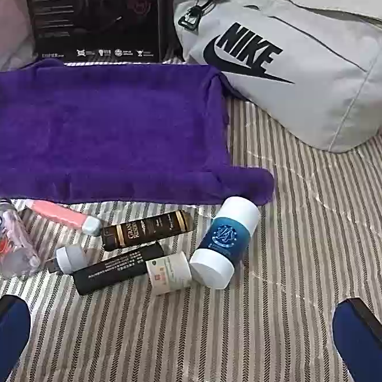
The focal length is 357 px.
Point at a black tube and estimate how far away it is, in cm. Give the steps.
Location: (120, 266)
Endpoints: (74, 285), (163, 253)
Apparent size = √((163 − 74)² + (285 − 253)²) = 95 px
True size ≈ 7.9 cm
Distance from the camera = focal length × true size ÷ apparent size = 357 × 7.9 ÷ 95 = 29.7 cm
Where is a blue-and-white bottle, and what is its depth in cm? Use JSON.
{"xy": [224, 240], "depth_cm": 27.5}
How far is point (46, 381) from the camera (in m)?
0.23
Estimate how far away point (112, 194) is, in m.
0.33
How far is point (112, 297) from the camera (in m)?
0.28
